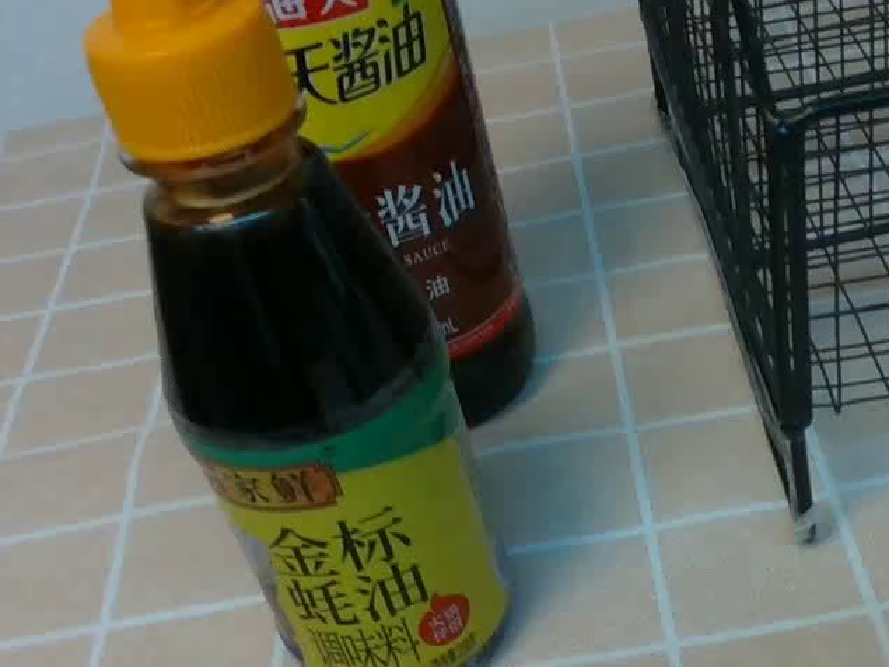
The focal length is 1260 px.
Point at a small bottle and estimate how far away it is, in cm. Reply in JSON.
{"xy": [314, 404], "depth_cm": 23.4}
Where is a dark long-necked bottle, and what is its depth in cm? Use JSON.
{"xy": [433, 205], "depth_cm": 31.5}
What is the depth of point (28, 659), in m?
0.324
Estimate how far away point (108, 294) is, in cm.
45.0
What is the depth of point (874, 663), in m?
0.290
